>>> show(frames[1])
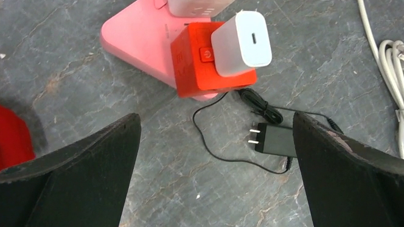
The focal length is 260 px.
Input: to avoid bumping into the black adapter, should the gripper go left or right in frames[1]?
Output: Left.
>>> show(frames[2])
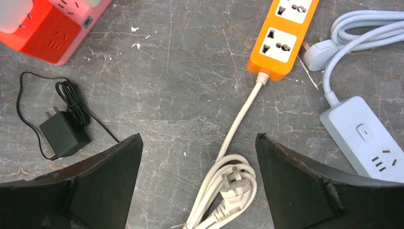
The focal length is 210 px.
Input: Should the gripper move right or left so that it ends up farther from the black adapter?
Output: Right.
